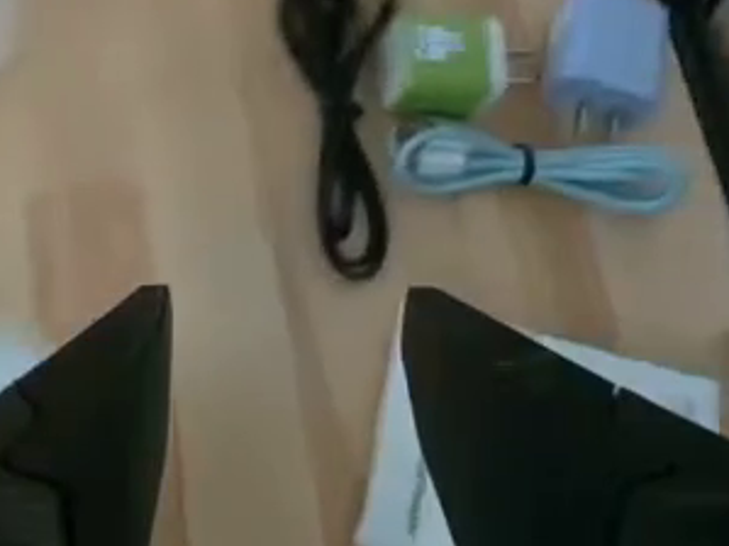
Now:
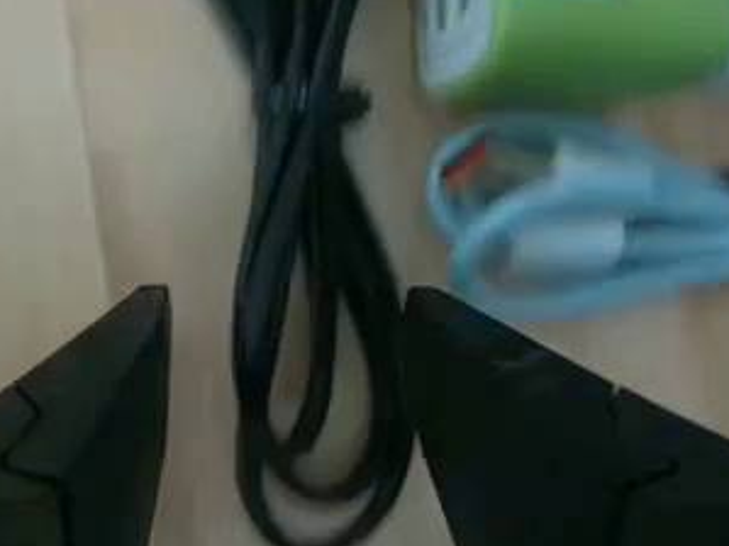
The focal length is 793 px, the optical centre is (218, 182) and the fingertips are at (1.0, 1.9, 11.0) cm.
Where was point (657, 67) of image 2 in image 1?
[463, 90]
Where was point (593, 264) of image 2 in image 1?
[454, 172]
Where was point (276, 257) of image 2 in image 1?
[329, 164]
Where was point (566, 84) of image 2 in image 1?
[435, 99]
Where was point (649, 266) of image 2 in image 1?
[477, 174]
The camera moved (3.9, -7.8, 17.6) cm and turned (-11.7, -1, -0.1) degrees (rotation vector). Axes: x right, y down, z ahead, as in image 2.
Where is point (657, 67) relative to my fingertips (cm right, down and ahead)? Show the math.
Same point in image 1: (463, 90)
Lens distortion: small
With the camera's turn undone = (463, 90) rotated by (11.7, 1, 0.1) degrees = (490, -81)
Parallax in x = 490 − 657 = -167 px
Pixels from centre = 490 − 218 = 272 px
Depth = (focal length × move right − pixels from centre × move ahead) ÷ parallax = (793 × 3.9 − 272 × 17.6) ÷ (-167) = (3092.7 − 4787.2) ÷ (-167) = -1694.5 ÷ (-167) = 10.1 cm
Right of the camera = (x − centre x) × depth ÷ focal length = (657 − 218) × 10.1 ÷ 793 = 5.6 cm
Down from the camera = (y − centre y) × depth ÷ focal length = (67 − 182) × 10.1 ÷ 793 = -1.5 cm
From the fingertips = (right, down, depth) − fingertips = (5.6, -1.5, 10.1) − (1.0, 1.9, 11.0) = (4.6, -3.4, -0.9) cm
Would closing now pinch that exact spot? no
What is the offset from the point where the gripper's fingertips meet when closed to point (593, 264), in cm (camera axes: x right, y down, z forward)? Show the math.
Same point in image 1: (454, 172)
Lens distortion: small
With the camera's turn undone = (454, 172) rotated by (11.7, 1, 0.1) degrees = (475, 7)
Parallax in y = 7 − 264 = -257 px
Pixels from centre = 7 − 182 = -175 px
Depth = (focal length × move down − pixels from centre × move ahead) ÷ parallax = (793 × (-7.8) − (-175) × 17.6) ÷ (-257) = (-6185.4 − (-3080)) ÷ (-257) = -3105.4 ÷ (-257) = 12.1 cm
Right of the camera = (x − centre x) × depth ÷ focal length = (593 − 218) × 12.1 ÷ 793 = 5.7 cm
Down from the camera = (y − centre y) × depth ÷ focal length = (264 − 182) × 12.1 ÷ 793 = 1.3 cm
From the fingertips = (right, down, depth) − fingertips = (5.7, 1.3, 12.1) − (1.0, 1.9, 11.0) = (4.7, -0.6, 1.1) cm
Would closing now pinch that exact spot? maybe
